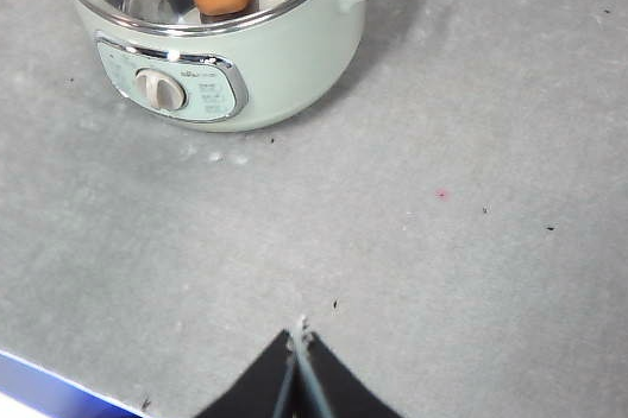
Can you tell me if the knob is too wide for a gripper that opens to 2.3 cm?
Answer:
Yes
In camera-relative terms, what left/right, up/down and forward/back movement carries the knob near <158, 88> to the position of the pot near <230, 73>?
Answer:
Right by 5 cm, up by 1 cm, back by 1 cm
